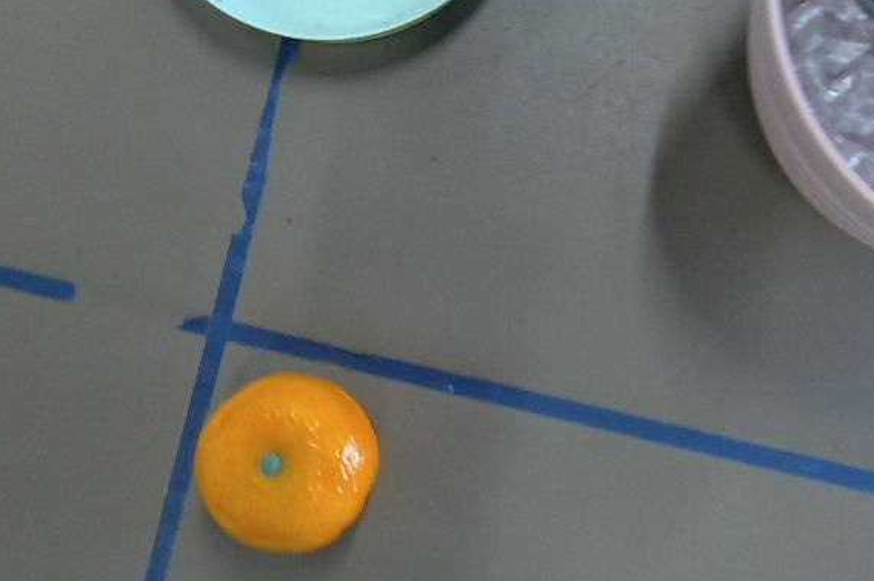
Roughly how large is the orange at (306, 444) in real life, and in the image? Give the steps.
Actual size ≈ 7.3 cm
Edge pixels: (222, 528), (352, 399)
Size in the image = √((352 − 222)² + (528 − 399)²) = 183 px
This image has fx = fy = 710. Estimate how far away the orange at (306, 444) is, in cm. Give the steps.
Depth = focal length × actual size ÷ size in the image = 710 × 7.3 ÷ 183 = 28.3 cm
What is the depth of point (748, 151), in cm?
33.2
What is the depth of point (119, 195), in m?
0.341
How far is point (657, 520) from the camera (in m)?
0.325
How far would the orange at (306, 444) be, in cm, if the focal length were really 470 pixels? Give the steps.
Depth = focal length × actual size ÷ size in the image = 470 × 7.3 ÷ 183 = 18.7 cm
